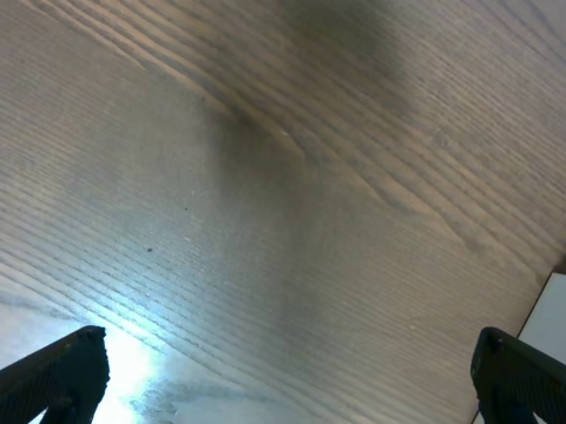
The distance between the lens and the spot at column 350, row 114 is 12 in.
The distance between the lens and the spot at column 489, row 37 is 13 in.
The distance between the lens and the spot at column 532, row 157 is 14 in.
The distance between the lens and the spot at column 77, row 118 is 11 in.
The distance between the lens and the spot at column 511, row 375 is 3 in.
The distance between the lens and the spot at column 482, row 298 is 13 in.
